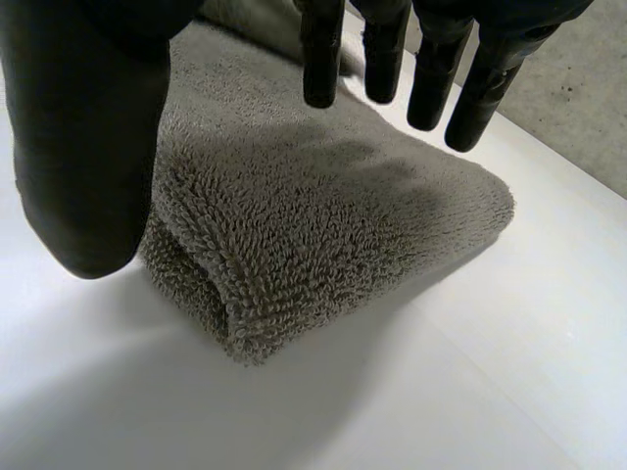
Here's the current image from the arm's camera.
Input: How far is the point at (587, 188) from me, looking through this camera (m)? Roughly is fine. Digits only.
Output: 0.50
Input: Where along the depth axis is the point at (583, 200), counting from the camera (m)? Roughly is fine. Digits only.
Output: 0.46
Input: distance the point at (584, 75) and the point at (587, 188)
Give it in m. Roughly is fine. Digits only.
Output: 0.17
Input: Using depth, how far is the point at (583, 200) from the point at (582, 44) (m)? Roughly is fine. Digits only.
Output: 0.24
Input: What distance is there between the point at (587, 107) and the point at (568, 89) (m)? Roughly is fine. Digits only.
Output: 0.04
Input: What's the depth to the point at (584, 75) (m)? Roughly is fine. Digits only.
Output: 0.54
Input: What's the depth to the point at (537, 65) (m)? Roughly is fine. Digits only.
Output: 0.57
